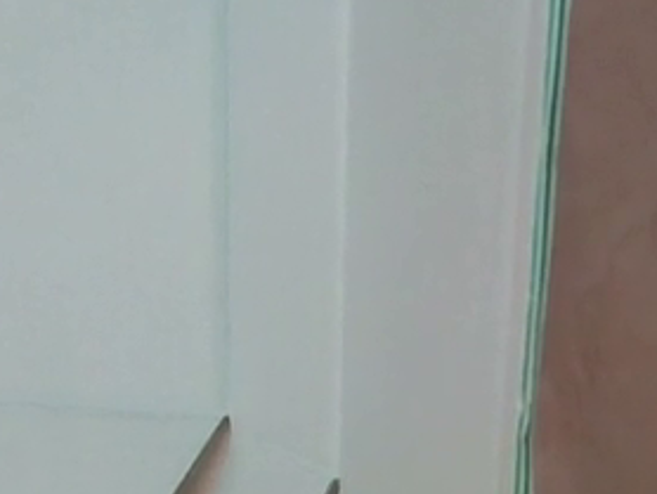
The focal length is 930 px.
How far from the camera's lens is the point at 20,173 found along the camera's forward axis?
24.2cm

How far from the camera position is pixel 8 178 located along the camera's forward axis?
24.2cm

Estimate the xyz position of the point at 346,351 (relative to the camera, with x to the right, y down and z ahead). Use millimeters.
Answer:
(5, 25, 225)

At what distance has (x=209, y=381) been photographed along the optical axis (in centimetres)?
23.6

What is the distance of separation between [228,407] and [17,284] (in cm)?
5.9

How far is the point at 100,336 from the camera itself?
0.240 m

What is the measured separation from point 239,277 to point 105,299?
33 millimetres

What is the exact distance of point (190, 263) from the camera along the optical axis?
236 mm

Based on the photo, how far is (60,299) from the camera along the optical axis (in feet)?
0.789

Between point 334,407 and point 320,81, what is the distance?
0.079 meters

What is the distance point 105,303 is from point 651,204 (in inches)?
5.40

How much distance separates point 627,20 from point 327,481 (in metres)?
0.137

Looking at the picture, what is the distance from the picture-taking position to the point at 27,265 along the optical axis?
242mm

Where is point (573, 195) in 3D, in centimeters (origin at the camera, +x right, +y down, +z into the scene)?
(6.1, -1.3, 23.0)

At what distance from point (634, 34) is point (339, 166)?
8.2 centimetres

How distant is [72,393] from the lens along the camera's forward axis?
0.241m

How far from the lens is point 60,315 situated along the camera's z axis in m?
0.241

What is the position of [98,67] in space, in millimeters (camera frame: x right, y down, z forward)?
(-54, -42, 239)
